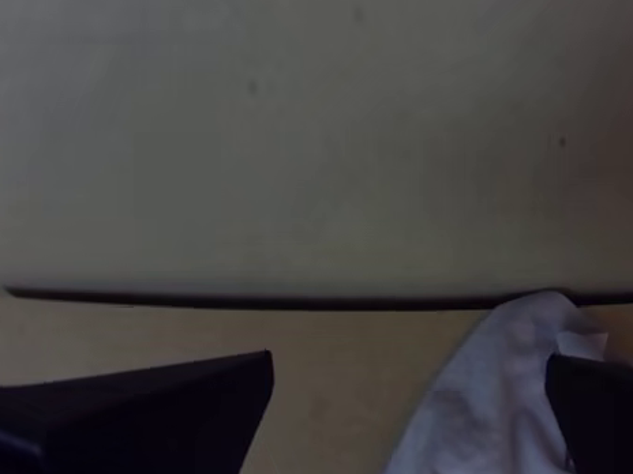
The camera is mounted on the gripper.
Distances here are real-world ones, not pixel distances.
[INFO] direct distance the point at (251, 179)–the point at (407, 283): 14.1 cm
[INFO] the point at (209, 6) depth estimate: 17.7 cm
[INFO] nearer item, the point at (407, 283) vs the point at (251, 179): The point at (251, 179)
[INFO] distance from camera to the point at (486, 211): 26.7 cm
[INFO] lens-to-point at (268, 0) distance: 17.5 cm
